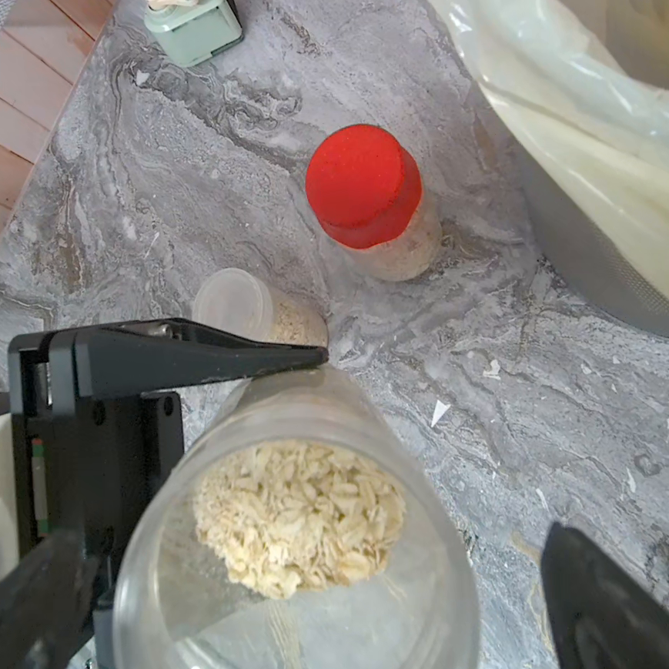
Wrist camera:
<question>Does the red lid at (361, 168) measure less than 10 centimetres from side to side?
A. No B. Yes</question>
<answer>B</answer>
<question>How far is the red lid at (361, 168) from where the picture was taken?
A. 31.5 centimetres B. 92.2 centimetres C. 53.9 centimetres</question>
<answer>A</answer>
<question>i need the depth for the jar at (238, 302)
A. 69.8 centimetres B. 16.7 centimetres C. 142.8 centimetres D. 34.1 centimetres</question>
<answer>D</answer>
